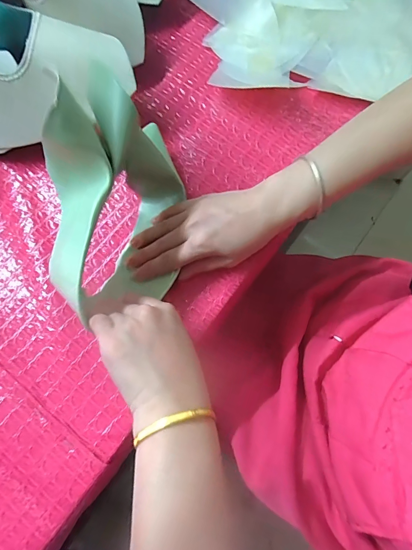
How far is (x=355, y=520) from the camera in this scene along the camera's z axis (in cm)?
30.8

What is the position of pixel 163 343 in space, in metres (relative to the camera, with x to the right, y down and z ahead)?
(-0.030, 0.048, 0.223)

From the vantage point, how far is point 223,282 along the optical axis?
318 mm

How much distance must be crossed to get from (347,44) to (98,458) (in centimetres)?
51.2

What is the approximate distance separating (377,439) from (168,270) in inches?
10.07

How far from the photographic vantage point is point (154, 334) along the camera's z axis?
225mm

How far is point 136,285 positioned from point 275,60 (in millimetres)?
294

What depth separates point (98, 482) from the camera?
282 mm

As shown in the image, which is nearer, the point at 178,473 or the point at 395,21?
the point at 178,473

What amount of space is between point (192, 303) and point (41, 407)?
0.17m

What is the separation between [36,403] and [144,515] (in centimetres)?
18.0

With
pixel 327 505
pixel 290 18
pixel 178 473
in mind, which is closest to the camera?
pixel 178 473

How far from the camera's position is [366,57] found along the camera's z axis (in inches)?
14.19

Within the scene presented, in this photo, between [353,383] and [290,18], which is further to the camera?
[290,18]

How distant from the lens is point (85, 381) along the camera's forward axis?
0.992ft

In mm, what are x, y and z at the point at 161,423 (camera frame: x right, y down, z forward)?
(-26, 87, 188)

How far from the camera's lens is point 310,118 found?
0.36 m

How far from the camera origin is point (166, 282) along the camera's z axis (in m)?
0.31

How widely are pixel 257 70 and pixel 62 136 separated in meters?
0.24

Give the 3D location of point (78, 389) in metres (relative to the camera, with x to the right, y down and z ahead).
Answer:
(-0.120, 0.108, 0.301)

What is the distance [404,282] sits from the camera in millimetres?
450

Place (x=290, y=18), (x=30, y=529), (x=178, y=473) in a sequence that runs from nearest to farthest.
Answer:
(x=178, y=473) → (x=30, y=529) → (x=290, y=18)

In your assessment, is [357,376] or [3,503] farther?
[357,376]
